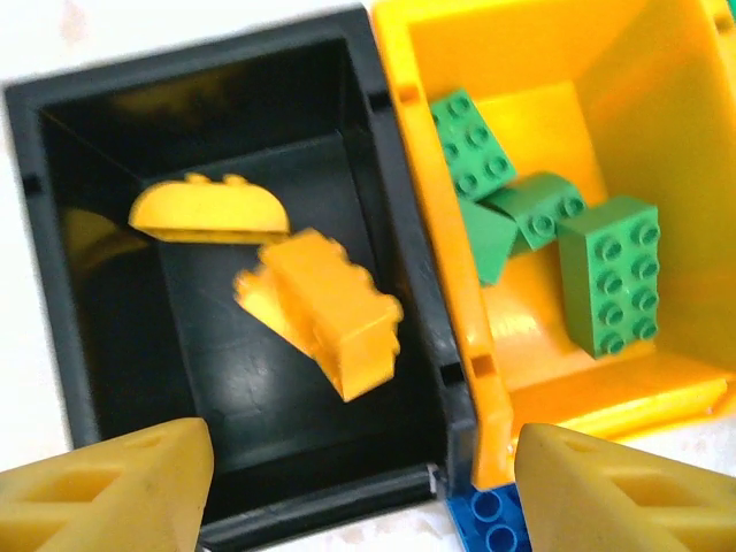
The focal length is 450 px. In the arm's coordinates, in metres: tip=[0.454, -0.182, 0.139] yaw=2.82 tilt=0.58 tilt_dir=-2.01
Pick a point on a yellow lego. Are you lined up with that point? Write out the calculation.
Yellow lego: pixel (198, 209)
Where the gripper would land: (349, 399)
Gap right in the image ~ -0.061 m
Gap up in the image ~ 0.073 m
Image right, in the arm's axes = (cos(yaw), sin(yaw)) = (cos(2.82), sin(2.82)) = (-0.949, 0.316)
Image up, in the arm's axes = (-sin(yaw), cos(yaw)) = (-0.316, -0.949)
Move = gap right * image right + gap up * image up = -0.061 * (-0.949, 0.316) + 0.073 * (-0.316, -0.949) = (0.035, -0.089) m
Goal = tip + move = (0.454, -0.182) + (0.035, -0.089) = (0.489, -0.271) m
Length of the move = sqrt(0.035**2 + (-0.089)**2) = 0.096 m
Lined up (within 0.02 m)? 0.096 >= 0.02, so no
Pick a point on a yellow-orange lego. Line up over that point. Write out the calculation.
Yellow-orange lego: pixel (315, 298)
Where the gripper would land: (349, 399)
Gap right in the image ~ -0.012 m
Gap up in the image ~ 0.035 m
Image right, in the arm's axes = (cos(yaw), sin(yaw)) = (cos(2.82), sin(2.82)) = (-0.949, 0.316)
Image up, in the arm's axes = (-sin(yaw), cos(yaw)) = (-0.316, -0.949)
Move = gap right * image right + gap up * image up = -0.012 * (-0.949, 0.316) + 0.035 * (-0.316, -0.949) = (0.000, -0.037) m
Goal = tip + move = (0.454, -0.182) + (0.000, -0.037) = (0.454, -0.219) m
Length of the move = sqrt(0.000**2 + (-0.037)**2) = 0.037 m
Lined up to begin with (within 0.02 m)? 0.037 >= 0.02, so no
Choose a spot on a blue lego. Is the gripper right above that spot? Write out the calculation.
Blue lego: pixel (489, 516)
Where the gripper would land: (349, 399)
Gap right in the image ~ 0.062 m
Gap up in the image ~ -0.054 m
Image right, in the arm's axes = (cos(yaw), sin(yaw)) = (cos(2.82), sin(2.82)) = (-0.949, 0.316)
Image up, in the arm's axes = (-sin(yaw), cos(yaw)) = (-0.316, -0.949)
Move = gap right * image right + gap up * image up = 0.062 * (-0.949, 0.316) + (-0.054) * (-0.316, -0.949) = (-0.042, 0.071) m
Goal = tip + move = (0.454, -0.182) + (-0.042, 0.071) = (0.412, -0.111) m
Length of the move = sqrt((-0.042)**2 + 0.071**2) = 0.082 m
Lined up (within 0.02 m)? 0.082 >= 0.02, so no
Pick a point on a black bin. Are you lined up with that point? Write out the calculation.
Black bin: pixel (284, 106)
Where the gripper would land: (349, 399)
Gap right in the image ~ -0.026 m
Gap up in the image ~ 0.114 m
Image right, in the arm's axes = (cos(yaw), sin(yaw)) = (cos(2.82), sin(2.82)) = (-0.949, 0.316)
Image up, in the arm's axes = (-sin(yaw), cos(yaw)) = (-0.316, -0.949)
Move = gap right * image right + gap up * image up = -0.026 * (-0.949, 0.316) + 0.114 * (-0.316, -0.949) = (-0.011, -0.116) m
Goal = tip + move = (0.454, -0.182) + (-0.011, -0.116) = (0.443, -0.298) m
Length of the move = sqrt((-0.011)**2 + (-0.116)**2) = 0.117 m
Lined up (within 0.02 m)? 0.117 >= 0.02, so no
